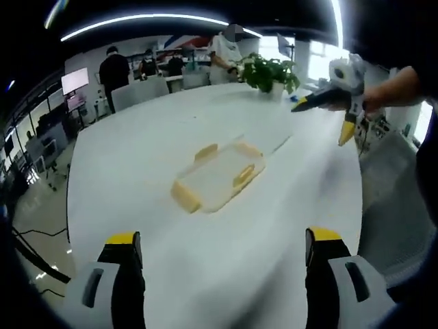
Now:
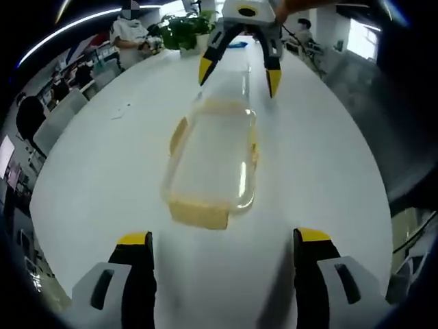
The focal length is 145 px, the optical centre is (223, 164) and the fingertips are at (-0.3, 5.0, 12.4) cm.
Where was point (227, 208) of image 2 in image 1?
[200, 203]
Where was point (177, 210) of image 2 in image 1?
[174, 188]
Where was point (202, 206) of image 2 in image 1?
[189, 194]
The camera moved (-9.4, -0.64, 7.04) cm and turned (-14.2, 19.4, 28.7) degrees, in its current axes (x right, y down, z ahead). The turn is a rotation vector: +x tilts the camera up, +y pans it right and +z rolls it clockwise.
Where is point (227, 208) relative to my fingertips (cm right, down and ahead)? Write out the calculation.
Same point in image 1: (200, 203)
Lens distortion: small
Corrected for the turn = (200, 203) rotated by (14.2, -19.4, -28.7) degrees = (164, 188)
Parallax in x = 164 - 227 = -63 px
Pixels from centre = 164 - 223 = -59 px
Depth = (focal length * move right - pixels from centre * move ahead) / parallax = (145 * (-9.4) - (-59) * 7.04) / (-63) = (-1363 - (-415.36)) / (-63) = -947.64 / (-63) = 15.0 cm
Right of the camera: about 0.5 cm
Down from the camera: about 4.8 cm
From the fingertips = (right, down, depth) - fingertips = (0.5, 4.8, 15.0) - (-0.3, 5.0, 12.4) = (0.8, -0.2, 2.6) cm
Would closing now pinch that exact spot? no
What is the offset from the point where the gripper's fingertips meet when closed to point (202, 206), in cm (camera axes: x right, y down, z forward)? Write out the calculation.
Same point in image 1: (189, 194)
Lens distortion: small
Corrected for the turn = (189, 194) rotated by (14.2, -19.4, -28.7) degrees = (147, 187)
Parallax in x = 147 - 202 = -55 px
Pixels from centre = 147 - 223 = -76 px
Depth = (focal length * move right - pixels from centre * move ahead) / parallax = (145 * (-9.4) - (-76) * 7.04) / (-55) = (-1363 - (-535.04)) / (-55) = -827.96 / (-55) = 15.1 cm
Right of the camera: about -2.2 cm
Down from the camera: about 4.5 cm
From the fingertips = (right, down, depth) - fingertips = (-2.2, 4.5, 15.1) - (-0.3, 5.0, 12.4) = (-1.9, -0.5, 2.7) cm
Would closing now pinch that exact spot? no
